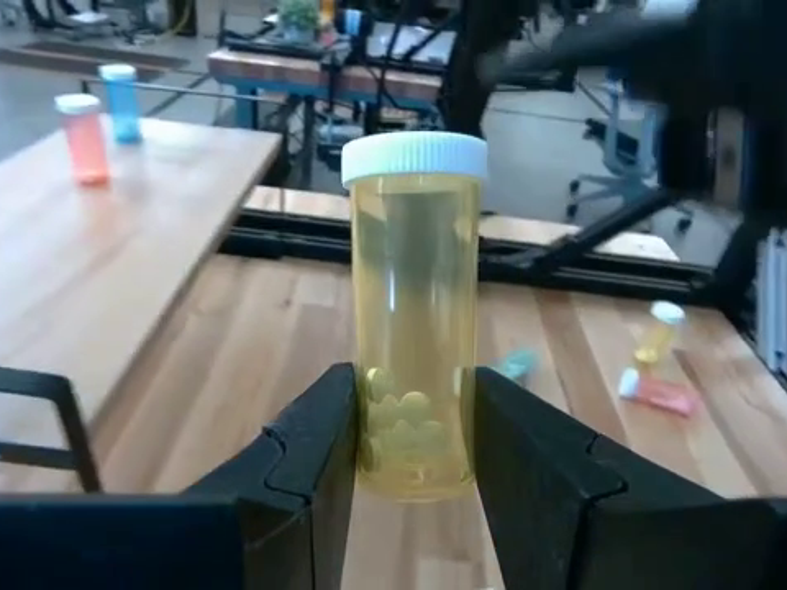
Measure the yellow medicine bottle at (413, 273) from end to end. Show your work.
Real span ≈ 6.4 cm
Edge pixels: (413, 131), (413, 500)
Apparent span = 500 - 131 = 369 px
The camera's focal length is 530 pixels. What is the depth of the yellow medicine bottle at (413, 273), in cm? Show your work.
Depth = focal length · real span / apparent span = 530 · 6.4 / 369 = 9.2 cm
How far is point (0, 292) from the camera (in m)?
0.279
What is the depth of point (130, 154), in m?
0.449
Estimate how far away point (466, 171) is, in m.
0.093
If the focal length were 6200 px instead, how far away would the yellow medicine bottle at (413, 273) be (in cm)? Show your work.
Depth = focal length · real span / apparent span = 6200 · 6.4 / 369 = 107.5 cm
